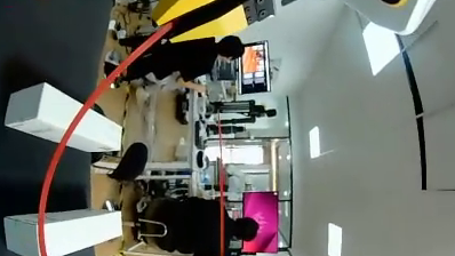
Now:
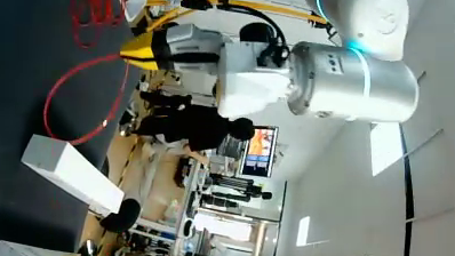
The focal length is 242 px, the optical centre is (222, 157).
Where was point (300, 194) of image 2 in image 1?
[303, 107]
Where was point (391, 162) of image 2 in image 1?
[390, 60]
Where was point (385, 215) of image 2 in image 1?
[394, 113]
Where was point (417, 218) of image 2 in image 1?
[427, 113]
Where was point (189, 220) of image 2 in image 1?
[199, 150]
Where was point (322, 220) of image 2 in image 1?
[331, 128]
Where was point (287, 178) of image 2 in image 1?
[287, 93]
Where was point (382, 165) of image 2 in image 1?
[381, 63]
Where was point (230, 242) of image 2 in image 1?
[246, 168]
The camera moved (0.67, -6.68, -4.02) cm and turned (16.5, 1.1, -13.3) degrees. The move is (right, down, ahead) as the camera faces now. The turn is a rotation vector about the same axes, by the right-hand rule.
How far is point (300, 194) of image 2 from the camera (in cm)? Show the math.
Same point in image 1: (303, 107)
Lens distortion: too large to triangulate
Estimated depth ~ 563.4 cm
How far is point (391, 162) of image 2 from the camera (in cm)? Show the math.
Same point in image 1: (390, 60)
Lens distortion: too large to triangulate
Estimated depth ~ 200.5 cm
